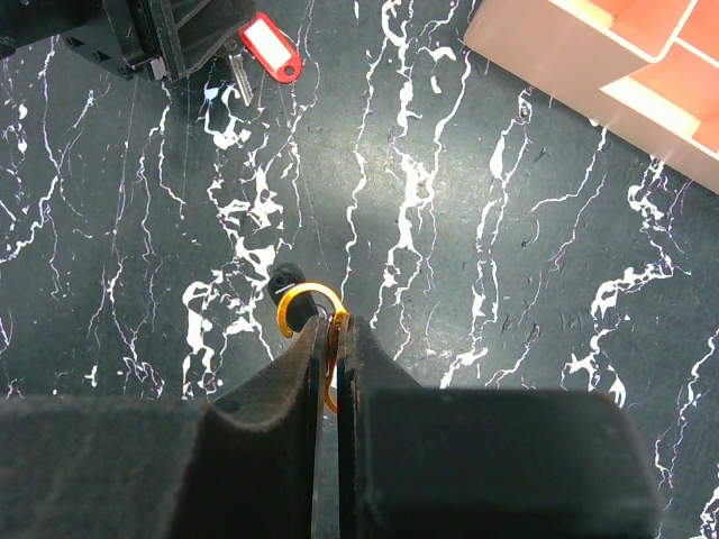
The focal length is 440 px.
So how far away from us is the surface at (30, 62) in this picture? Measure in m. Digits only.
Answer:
0.282
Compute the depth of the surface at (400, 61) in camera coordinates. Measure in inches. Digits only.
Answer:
11.3
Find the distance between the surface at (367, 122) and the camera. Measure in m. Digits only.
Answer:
0.292
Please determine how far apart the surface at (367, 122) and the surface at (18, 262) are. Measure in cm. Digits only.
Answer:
25.8
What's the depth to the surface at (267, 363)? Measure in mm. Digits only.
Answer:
316
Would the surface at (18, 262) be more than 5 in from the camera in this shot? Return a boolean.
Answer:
True
